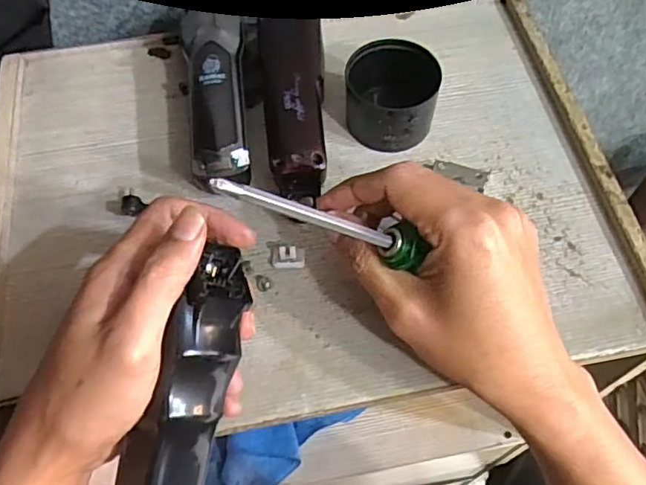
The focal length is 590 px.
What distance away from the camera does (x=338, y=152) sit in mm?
401

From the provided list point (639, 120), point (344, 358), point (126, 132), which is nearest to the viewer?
point (344, 358)

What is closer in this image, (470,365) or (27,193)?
(470,365)

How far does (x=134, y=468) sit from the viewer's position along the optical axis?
0.922 feet

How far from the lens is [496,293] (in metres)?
0.265

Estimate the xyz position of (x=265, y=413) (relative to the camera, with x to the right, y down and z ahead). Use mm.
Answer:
(-31, 93, 321)

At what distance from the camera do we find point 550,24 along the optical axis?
0.557 meters

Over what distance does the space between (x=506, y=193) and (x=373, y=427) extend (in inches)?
11.78

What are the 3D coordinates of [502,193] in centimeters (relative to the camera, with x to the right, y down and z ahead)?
(11.8, -3.2, 38.1)

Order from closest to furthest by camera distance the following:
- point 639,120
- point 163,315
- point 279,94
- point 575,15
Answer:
point 163,315 → point 279,94 → point 575,15 → point 639,120

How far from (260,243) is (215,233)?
0.060 m

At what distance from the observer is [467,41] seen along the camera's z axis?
17.63 inches

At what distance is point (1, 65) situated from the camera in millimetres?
432

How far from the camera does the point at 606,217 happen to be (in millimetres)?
367

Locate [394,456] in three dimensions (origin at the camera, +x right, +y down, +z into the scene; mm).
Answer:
(69, 206, 565)

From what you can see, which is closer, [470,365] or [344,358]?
[470,365]

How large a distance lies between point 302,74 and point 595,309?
0.230 metres

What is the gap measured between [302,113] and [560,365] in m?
0.208

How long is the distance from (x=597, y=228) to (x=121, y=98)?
337 mm

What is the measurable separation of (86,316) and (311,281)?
0.134 m

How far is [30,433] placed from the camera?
259 mm

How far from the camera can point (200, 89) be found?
15.10 inches

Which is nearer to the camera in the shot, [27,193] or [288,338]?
[288,338]
